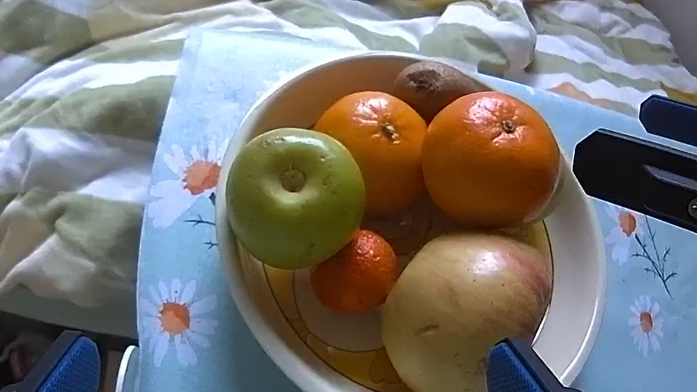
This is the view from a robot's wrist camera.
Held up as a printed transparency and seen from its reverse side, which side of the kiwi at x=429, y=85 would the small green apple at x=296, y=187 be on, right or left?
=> right
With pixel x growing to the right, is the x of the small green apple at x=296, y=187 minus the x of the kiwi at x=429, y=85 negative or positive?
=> negative
